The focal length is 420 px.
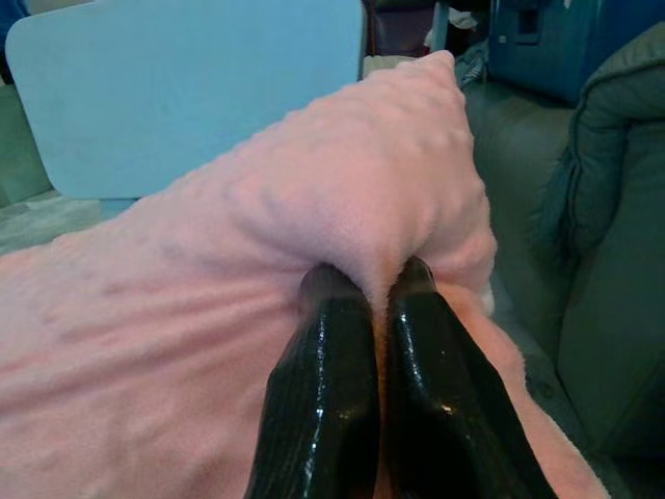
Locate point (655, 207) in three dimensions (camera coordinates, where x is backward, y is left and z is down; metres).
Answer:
(-0.397, -0.309, -0.038)

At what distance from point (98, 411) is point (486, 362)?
0.090 meters

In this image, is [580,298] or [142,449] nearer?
[142,449]

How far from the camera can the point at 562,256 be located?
1.797 ft

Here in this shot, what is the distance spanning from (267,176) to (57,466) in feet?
0.277

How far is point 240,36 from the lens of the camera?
0.354 m

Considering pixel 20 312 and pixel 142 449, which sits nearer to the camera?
pixel 142 449

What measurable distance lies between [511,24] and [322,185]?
3.015 ft

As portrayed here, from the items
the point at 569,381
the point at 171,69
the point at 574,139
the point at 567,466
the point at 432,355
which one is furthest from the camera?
the point at 569,381

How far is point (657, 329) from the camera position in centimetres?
40.5

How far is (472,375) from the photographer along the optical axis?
63 mm

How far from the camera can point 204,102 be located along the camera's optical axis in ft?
1.241

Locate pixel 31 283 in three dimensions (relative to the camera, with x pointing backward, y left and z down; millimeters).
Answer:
(-173, 122, 15)

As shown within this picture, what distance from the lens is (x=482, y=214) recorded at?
138 millimetres

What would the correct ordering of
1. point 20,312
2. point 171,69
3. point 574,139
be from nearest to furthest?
point 20,312
point 171,69
point 574,139

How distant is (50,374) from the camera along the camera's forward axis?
0.110 m

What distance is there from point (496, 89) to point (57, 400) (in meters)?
0.999

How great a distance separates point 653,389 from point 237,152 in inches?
18.98

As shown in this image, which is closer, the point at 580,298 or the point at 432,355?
the point at 432,355

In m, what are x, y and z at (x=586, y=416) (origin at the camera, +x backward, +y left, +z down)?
(-0.543, -0.333, 0.219)

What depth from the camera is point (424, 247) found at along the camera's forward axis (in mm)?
104

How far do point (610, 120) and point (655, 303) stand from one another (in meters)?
0.185

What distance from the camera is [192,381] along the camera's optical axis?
4.02 inches
